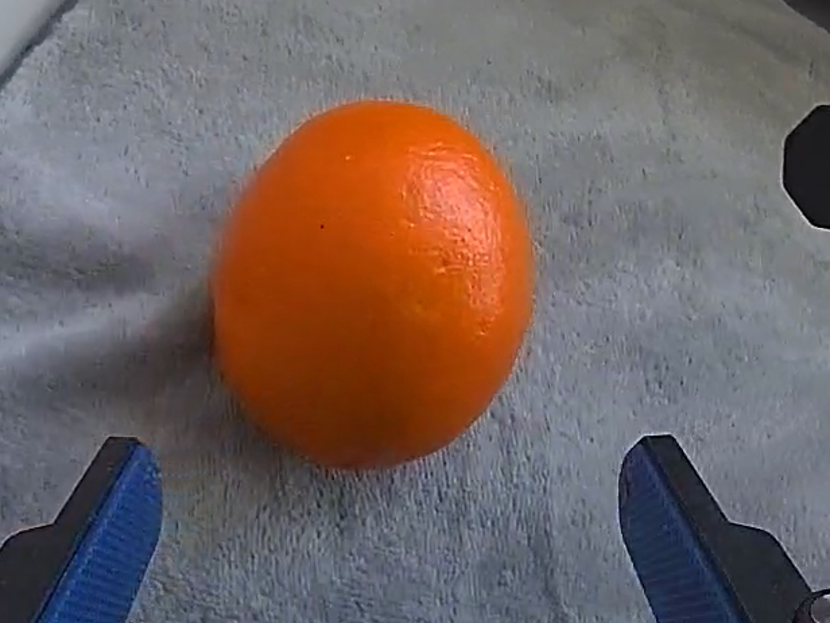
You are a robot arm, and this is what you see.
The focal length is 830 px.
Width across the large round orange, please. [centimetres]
6.1 centimeters.

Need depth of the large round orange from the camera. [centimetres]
14.0 centimeters.

